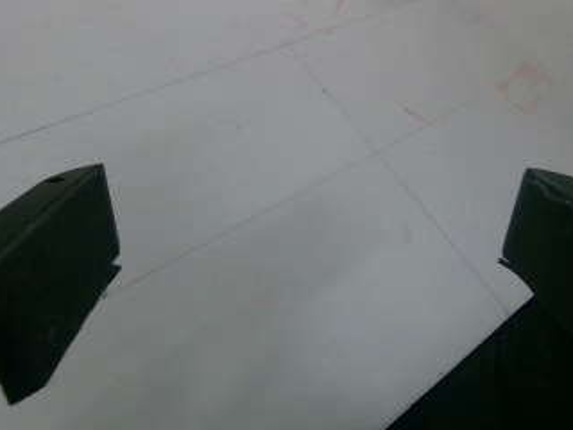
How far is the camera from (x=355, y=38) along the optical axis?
0.841 ft

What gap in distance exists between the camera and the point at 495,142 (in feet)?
0.78

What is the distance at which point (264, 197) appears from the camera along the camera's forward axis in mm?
192

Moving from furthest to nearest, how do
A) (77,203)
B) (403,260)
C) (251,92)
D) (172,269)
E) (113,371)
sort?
(251,92) > (403,260) > (172,269) > (113,371) > (77,203)

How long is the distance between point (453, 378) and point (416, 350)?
2.0 cm

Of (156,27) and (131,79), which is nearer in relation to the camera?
(131,79)

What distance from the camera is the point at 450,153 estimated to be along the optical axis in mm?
228

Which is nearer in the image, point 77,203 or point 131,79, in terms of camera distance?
point 77,203

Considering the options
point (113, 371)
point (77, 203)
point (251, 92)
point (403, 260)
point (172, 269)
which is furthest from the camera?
point (251, 92)

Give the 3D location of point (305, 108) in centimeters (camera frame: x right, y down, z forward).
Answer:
(1.1, -6.1, 22.3)

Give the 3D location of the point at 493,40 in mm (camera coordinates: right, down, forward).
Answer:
(152, -128, 283)

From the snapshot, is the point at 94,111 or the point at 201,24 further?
the point at 201,24

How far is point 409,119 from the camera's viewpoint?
234 millimetres

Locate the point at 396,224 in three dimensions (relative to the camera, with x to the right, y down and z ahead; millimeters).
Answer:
(57, 5, 200)

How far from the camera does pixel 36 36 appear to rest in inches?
8.31

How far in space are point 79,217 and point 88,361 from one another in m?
0.10

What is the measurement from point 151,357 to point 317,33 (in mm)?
215

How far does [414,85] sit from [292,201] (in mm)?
122

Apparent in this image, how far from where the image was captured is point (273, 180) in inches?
7.79

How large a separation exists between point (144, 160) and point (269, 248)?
0.07 meters

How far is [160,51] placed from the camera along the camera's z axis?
0.22 metres

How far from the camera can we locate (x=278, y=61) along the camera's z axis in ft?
0.77

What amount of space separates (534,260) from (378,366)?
10.6cm
